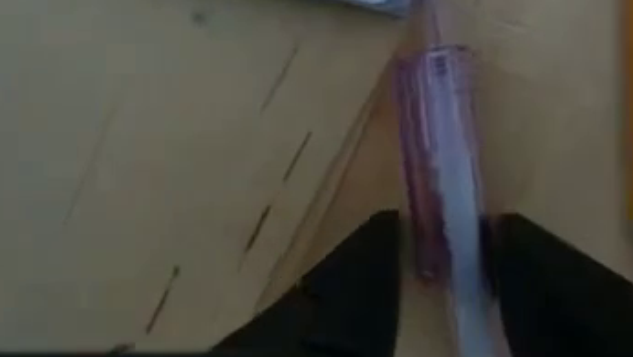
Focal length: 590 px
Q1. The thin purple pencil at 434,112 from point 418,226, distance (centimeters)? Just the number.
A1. 1.9

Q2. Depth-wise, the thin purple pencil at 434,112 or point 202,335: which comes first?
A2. thin purple pencil at 434,112

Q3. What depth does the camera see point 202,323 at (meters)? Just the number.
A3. 0.112

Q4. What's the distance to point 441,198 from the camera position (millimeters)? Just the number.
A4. 91

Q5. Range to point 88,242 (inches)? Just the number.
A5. 4.4

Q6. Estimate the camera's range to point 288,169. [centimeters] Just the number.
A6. 10.3

